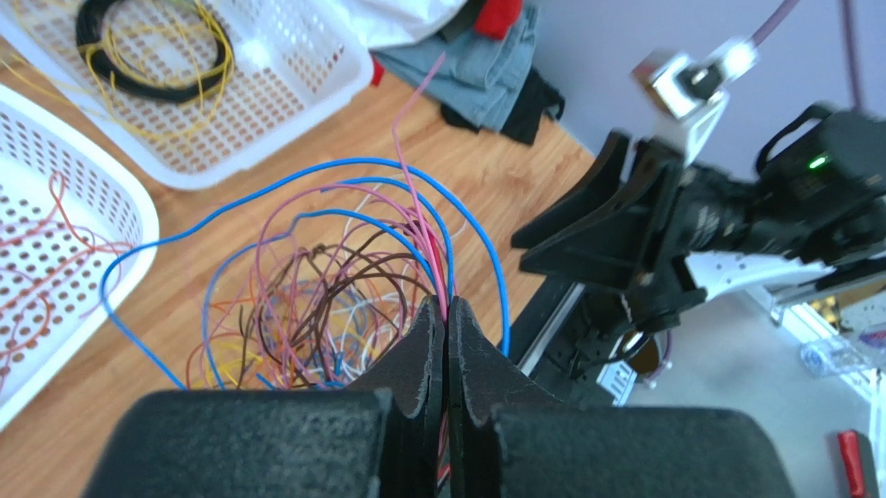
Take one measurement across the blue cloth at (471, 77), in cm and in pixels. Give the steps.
Actual size: about 13.7 cm
Opposite edges: (458, 36), (487, 128)
Size in the image = sqrt((487 - 458)^2 + (128 - 36)^2) = 96 px
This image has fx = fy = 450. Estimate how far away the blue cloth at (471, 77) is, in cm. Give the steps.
Distance = focal length * actual size / size in the image = 450 * 13.7 / 96 = 64.2 cm
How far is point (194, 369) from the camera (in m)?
0.396
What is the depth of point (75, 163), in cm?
35.9
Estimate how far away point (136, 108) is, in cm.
45.4
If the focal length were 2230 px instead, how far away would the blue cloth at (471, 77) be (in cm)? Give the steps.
Distance = focal length * actual size / size in the image = 2230 * 13.7 / 96 = 318.2 cm
